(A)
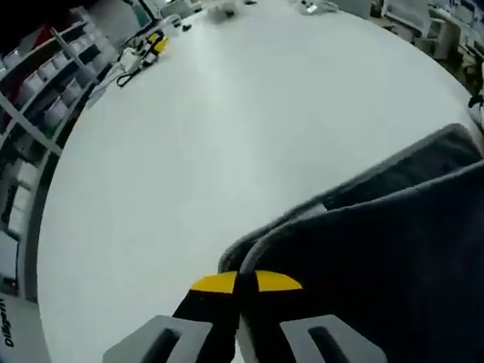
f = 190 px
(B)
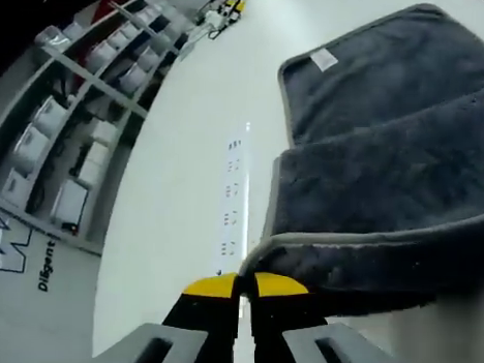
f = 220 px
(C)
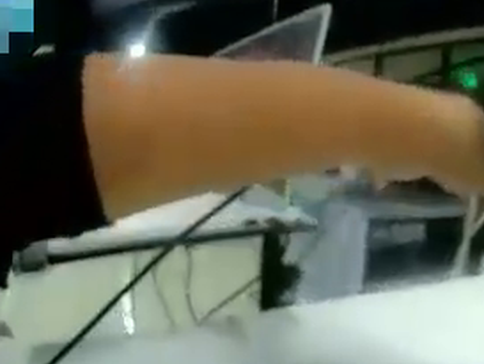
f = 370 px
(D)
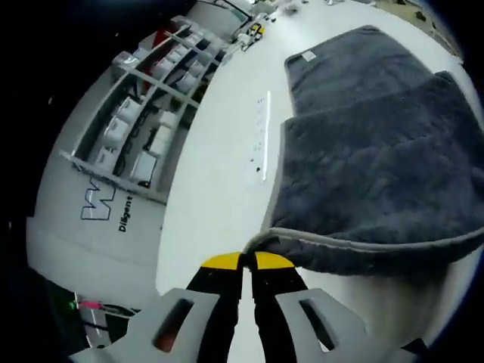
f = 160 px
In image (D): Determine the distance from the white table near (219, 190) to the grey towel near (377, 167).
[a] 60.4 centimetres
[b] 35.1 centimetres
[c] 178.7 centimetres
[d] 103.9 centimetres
b
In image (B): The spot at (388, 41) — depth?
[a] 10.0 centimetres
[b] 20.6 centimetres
b
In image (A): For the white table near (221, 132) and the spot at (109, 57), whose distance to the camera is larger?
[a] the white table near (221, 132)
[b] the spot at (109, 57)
b
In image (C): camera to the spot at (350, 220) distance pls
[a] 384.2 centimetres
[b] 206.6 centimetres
b
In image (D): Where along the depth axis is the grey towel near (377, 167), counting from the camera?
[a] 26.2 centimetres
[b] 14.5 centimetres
b
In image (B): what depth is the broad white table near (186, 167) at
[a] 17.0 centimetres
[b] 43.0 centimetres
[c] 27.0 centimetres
b
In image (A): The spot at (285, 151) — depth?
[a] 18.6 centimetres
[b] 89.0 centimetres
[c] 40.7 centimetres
a
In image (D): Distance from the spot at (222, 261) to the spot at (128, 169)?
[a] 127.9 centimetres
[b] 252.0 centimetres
b
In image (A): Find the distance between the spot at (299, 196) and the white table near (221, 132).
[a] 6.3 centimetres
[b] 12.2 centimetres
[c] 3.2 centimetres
b
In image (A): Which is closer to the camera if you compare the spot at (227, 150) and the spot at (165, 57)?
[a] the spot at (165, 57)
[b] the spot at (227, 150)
b
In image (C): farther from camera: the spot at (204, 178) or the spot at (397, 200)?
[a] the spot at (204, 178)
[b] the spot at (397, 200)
b
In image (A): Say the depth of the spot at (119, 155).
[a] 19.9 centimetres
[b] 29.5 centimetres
b
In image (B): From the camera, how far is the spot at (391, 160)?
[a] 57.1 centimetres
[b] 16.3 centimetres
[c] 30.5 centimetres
b
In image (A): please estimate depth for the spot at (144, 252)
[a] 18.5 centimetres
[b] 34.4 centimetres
a
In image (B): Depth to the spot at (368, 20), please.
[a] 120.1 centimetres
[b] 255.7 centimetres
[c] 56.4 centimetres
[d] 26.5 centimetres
d
